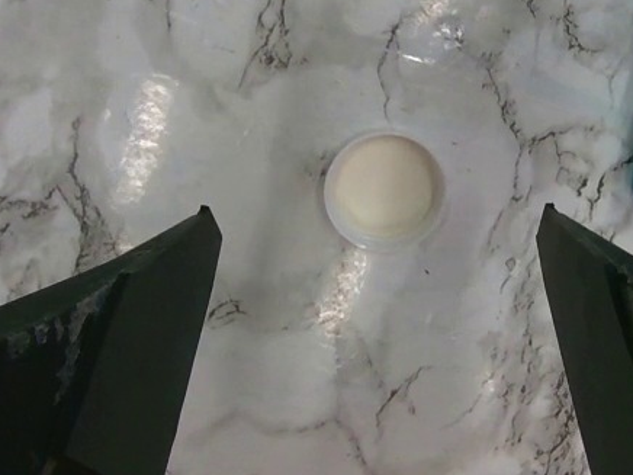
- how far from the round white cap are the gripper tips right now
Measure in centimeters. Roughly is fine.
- 5 cm.
